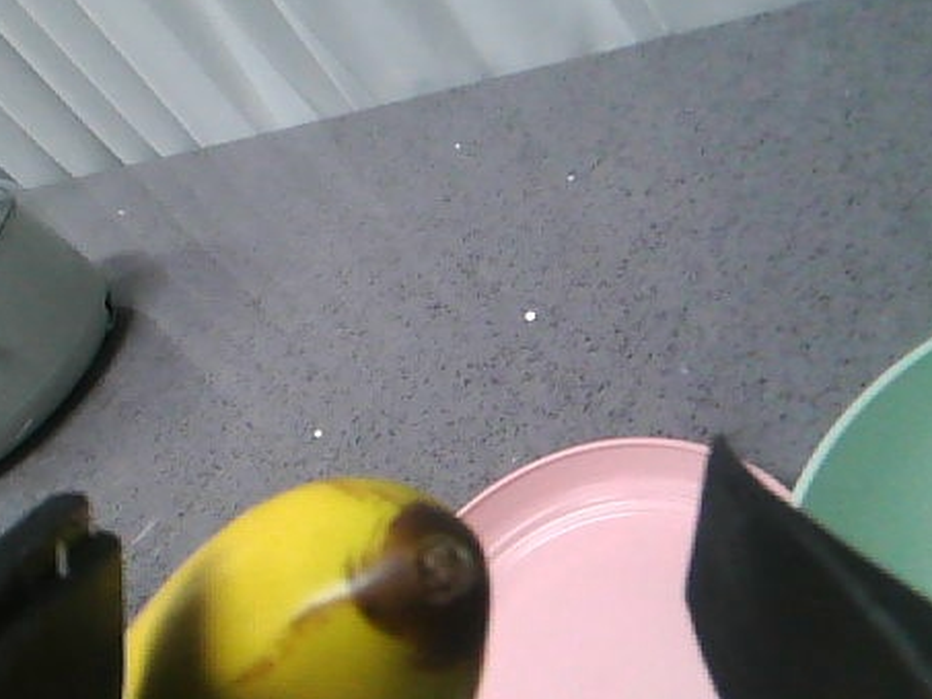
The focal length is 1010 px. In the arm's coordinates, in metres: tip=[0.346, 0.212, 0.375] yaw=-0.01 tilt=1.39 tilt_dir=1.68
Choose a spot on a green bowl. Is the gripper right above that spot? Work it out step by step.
Green bowl: pixel (926, 477)
Spot straight below the gripper: (404, 558)
Gap right in the image: about 0.059 m
Gap up in the image: about 0.137 m
Image right, in the arm's axes = (cos(yaw), sin(yaw)) = (cos(-0.01), sin(-0.01)) = (1.000, -0.010)
Image up, in the arm's axes = (-sin(yaw), cos(yaw)) = (0.010, 1.000)
Move = gap right * image right + gap up * image up = 0.059 * (1.000, -0.010) + 0.137 * (0.010, 1.000) = (0.060, 0.136) m
New position = tip + move = (0.346, 0.212) + (0.060, 0.136) = (0.406, 0.348) m
Distance to move = sqrt(0.060^2 + 0.136^2) = 0.149 m
Lined up (within 0.02 m)? 0.149 >= 0.02, so no
